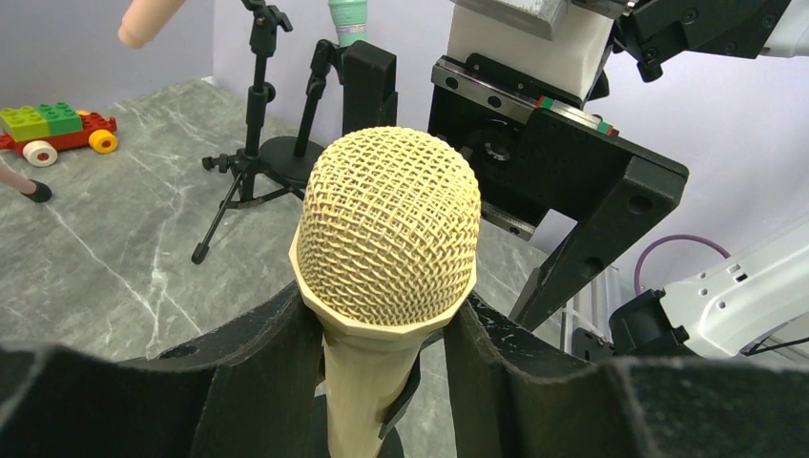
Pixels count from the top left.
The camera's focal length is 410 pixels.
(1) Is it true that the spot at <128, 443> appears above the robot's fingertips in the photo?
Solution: No.
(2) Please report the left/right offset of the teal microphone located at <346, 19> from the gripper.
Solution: Left: 6.3 cm.
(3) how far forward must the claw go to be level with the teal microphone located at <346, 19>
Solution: 40.1 cm.
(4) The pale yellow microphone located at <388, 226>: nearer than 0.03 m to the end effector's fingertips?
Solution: No.
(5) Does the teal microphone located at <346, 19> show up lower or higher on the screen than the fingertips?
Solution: Higher.
